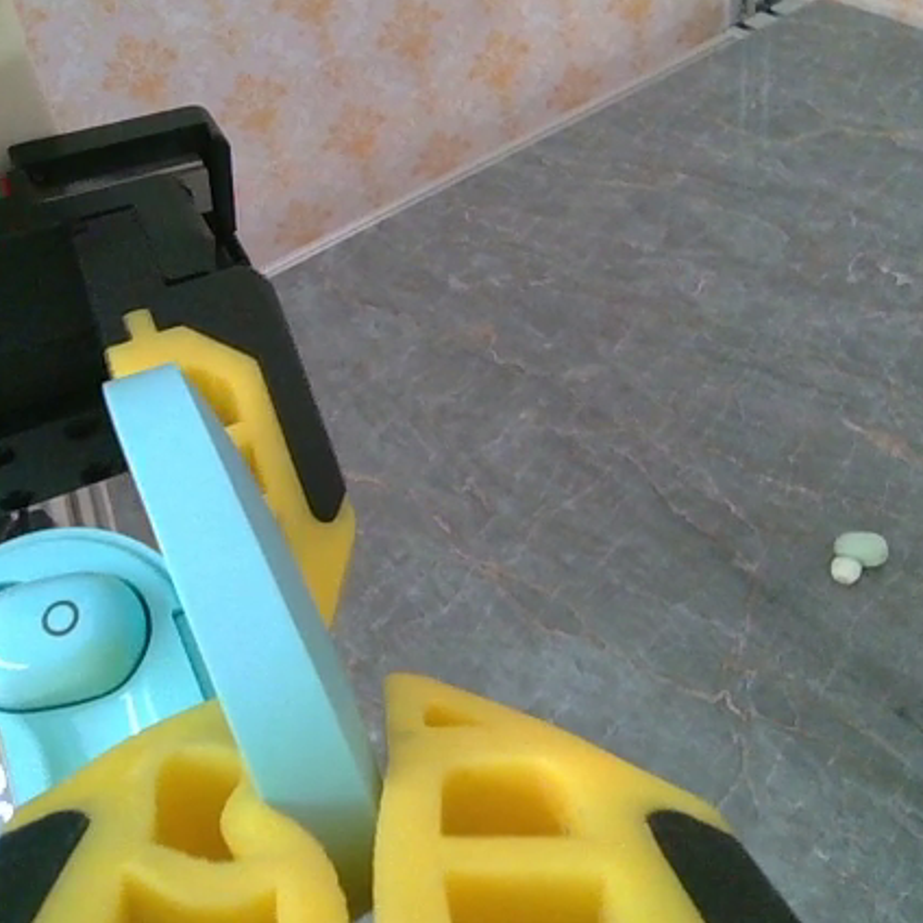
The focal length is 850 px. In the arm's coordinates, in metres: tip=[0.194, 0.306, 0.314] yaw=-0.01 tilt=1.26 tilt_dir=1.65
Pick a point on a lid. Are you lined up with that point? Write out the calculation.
Lid: at (236, 601)
Where the gripper would land if lowered vertically: (367, 717)
Error right in the image ≈ -0.004 m
Error up in the image ≈ -0.002 m
Image right, in the arm's axes = (cos(yaw), sin(yaw)) = (cos(-0.01), sin(-0.01)) = (1.000, -0.010)
Image up, in the arm's axes = (-sin(yaw), cos(yaw)) = (0.010, 1.000)
Move = error right × image right + error up × image up = -0.004 × (1.000, -0.010) + (-0.002) × (0.010, 1.000) = (-0.004, -0.002) m
Target = tip + move = (0.194, 0.306) + (-0.004, -0.002) = (0.190, 0.304) m
Length of the move = √((-0.004)² + (-0.002)²) = 0.004 m
Lined up (within 0.02 m)? 0.004 < 0.02, so yes
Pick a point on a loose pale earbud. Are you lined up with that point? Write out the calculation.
Loose pale earbud: at (858, 554)
Where the gripper would land if lowered vertically: (367, 717)
Error right in the image ≈ 0.151 m
Error up in the image ≈ 0.180 m
Image right, in the arm's axes = (cos(yaw), sin(yaw)) = (cos(-0.01), sin(-0.01)) = (1.000, -0.010)
Image up, in the arm's axes = (-sin(yaw), cos(yaw)) = (0.010, 1.000)
Move = error right × image right + error up × image up = 0.151 × (1.000, -0.010) + 0.180 × (0.010, 1.000) = (0.153, 0.178) m
Target = tip + move = (0.194, 0.306) + (0.153, 0.178) = (0.347, 0.484) m
Length of the move = √(0.153² + 0.178²) = 0.235 m
Lined up (within 0.02 m)? 0.235 ≥ 0.02, so no
